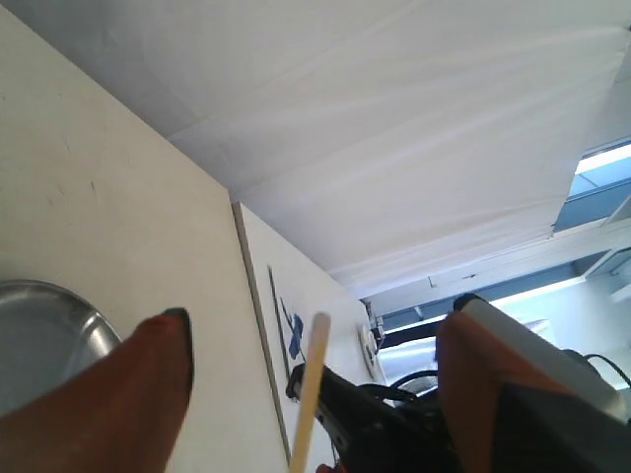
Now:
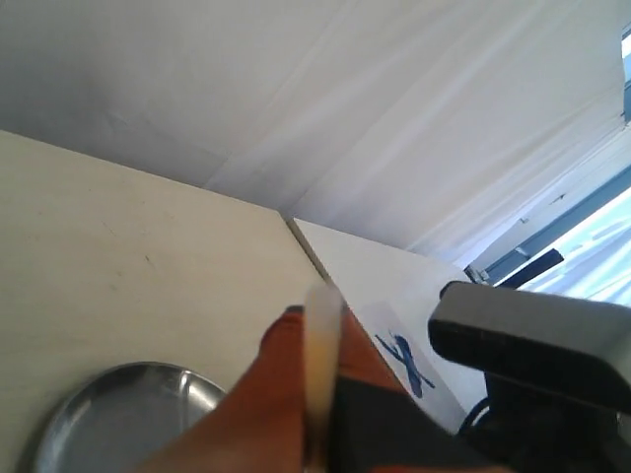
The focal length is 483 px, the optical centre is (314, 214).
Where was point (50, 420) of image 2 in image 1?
out of view
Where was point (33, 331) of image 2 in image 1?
out of view
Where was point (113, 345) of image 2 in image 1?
[31, 258]
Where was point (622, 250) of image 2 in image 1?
hidden
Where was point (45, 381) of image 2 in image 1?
out of view
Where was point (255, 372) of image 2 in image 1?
on the gripper
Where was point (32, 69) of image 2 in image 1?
out of view
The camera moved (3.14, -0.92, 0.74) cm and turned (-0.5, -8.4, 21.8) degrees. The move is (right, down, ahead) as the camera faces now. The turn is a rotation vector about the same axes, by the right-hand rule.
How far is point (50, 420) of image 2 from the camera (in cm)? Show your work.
Same point in image 1: out of view, so can't triangulate
Depth ~ 35.2 cm
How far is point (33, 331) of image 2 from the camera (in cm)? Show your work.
Same point in image 1: out of view, so can't triangulate
Depth ~ 40.0 cm
